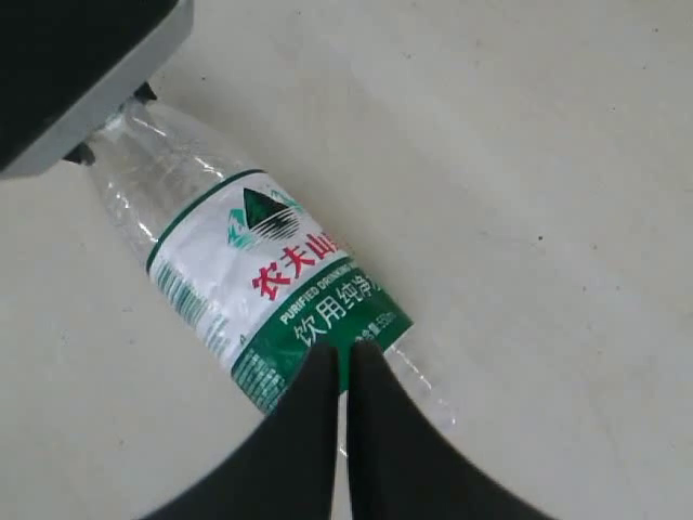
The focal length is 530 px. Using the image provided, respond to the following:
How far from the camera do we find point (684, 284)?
0.698 ft

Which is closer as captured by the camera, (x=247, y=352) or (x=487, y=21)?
(x=247, y=352)

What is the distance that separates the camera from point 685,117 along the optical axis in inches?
8.56

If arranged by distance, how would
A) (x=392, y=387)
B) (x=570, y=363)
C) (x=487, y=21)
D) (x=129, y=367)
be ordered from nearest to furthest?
(x=392, y=387)
(x=570, y=363)
(x=487, y=21)
(x=129, y=367)

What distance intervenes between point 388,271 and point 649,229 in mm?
109

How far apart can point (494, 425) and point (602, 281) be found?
75mm

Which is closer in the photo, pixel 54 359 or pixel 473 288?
pixel 473 288

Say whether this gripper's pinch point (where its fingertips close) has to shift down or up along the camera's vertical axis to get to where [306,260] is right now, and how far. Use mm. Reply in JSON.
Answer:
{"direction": "up", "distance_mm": 23}

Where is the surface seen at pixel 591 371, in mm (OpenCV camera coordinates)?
(101, 55, 219)

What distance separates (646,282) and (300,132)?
0.166 meters

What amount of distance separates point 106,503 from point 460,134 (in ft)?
0.842

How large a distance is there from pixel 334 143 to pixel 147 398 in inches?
6.34

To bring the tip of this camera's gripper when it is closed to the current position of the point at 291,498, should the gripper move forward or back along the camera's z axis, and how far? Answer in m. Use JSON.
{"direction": "back", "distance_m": 0.058}

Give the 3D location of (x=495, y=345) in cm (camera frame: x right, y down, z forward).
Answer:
(6.5, 4.6, 23.1)

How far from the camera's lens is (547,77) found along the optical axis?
23.4 cm

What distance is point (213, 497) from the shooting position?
62mm

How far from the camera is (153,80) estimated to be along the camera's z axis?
29.1cm

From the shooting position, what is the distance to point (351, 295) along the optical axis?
0.201 metres

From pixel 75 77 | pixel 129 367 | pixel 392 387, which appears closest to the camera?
pixel 392 387

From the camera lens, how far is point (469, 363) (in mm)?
233

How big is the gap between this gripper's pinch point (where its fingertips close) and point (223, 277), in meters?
0.100

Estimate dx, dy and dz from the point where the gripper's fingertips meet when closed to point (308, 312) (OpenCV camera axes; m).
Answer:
(-0.013, -0.004, 0.076)

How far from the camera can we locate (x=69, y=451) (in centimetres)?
28.7

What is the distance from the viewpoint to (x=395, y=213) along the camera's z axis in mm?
248

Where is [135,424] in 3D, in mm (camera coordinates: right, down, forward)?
(-107, 96, 277)

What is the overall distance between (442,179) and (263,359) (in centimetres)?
11.3

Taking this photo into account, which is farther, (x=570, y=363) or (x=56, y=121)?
(x=570, y=363)
